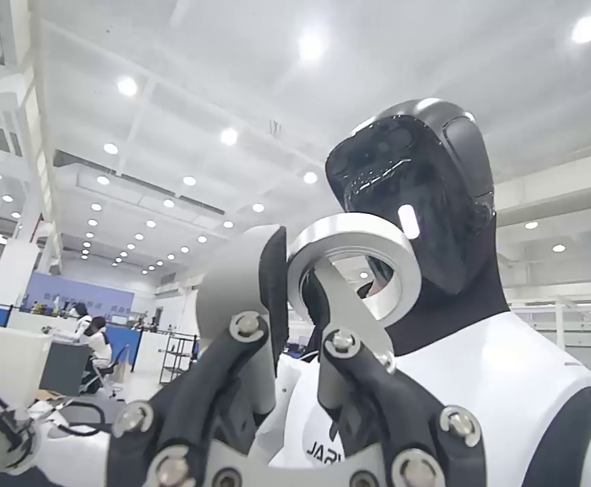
**I need to know: is pixel (492, 215) nearer the camera than pixel (76, 427) is? Return a boolean.**
True

**Distance from camera: which is greater, pixel (355, 406) or pixel (106, 43)?**
Pixel (106, 43).

**How do pixel (248, 97) and pixel (56, 263) compare, which is closer to the camera?**
Pixel (248, 97).

**Depth estimate for pixel (573, 311), please. (Unit: centimeters)**
661cm.

